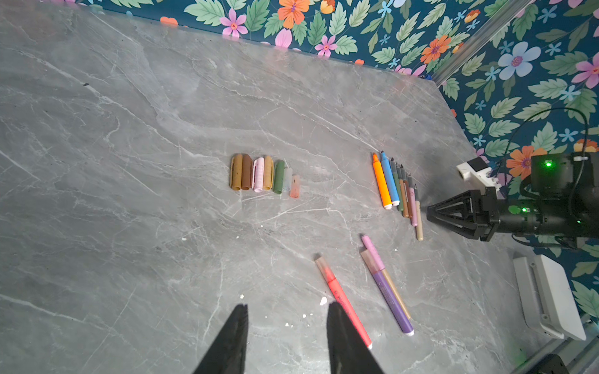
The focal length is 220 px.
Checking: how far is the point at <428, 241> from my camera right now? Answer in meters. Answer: 0.468 meters
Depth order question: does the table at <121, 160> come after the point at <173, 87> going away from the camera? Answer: no
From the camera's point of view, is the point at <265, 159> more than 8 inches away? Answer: yes
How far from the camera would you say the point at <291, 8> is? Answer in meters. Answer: 0.505 meters
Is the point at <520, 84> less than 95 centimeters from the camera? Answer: yes
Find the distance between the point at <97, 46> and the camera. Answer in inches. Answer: 14.0 inches
